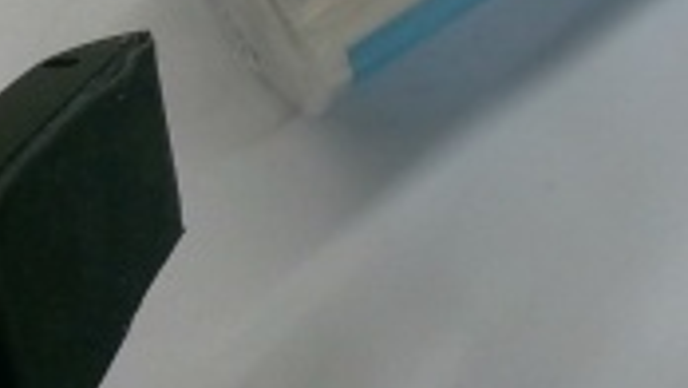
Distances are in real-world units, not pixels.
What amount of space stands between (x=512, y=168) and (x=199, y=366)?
6.6cm

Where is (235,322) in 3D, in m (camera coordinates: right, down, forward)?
(-0.018, 0.022, 0.155)

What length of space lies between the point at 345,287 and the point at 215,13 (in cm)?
5.9

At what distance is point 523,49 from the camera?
0.17m

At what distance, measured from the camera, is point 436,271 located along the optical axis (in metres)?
0.15

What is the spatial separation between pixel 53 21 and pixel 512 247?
10.0 centimetres

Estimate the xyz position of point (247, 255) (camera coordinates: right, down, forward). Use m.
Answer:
(-0.017, 0.011, 0.159)

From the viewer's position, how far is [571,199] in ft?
0.52

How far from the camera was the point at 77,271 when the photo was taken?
0.09m

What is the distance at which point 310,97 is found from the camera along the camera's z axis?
0.14 m

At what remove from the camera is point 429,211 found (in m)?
0.16

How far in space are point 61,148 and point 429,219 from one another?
0.285 feet

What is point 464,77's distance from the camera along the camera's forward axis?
16.7cm

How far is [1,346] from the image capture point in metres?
0.07

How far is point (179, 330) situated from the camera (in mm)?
155

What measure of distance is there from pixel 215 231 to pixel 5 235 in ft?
0.28

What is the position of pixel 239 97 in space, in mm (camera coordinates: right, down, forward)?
(-19, -19, 168)

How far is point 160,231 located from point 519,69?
8.8cm
